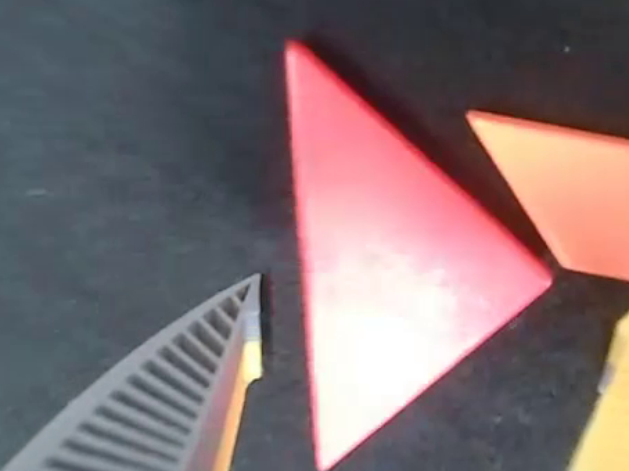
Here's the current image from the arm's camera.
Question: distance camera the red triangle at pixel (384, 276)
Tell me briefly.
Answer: The estimated depth of the red triangle at pixel (384, 276) from the camera is 12.9 centimetres.

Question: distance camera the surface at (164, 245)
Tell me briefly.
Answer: The estimated depth of the surface at (164, 245) from the camera is 13.2 centimetres.

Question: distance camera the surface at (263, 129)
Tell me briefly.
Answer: The estimated depth of the surface at (263, 129) from the camera is 12.1 centimetres.

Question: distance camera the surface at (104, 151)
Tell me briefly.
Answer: The estimated depth of the surface at (104, 151) from the camera is 12.5 centimetres.

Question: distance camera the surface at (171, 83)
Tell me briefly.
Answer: The estimated depth of the surface at (171, 83) from the camera is 11.8 centimetres.

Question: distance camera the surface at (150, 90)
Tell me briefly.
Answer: The estimated depth of the surface at (150, 90) from the camera is 11.9 centimetres.

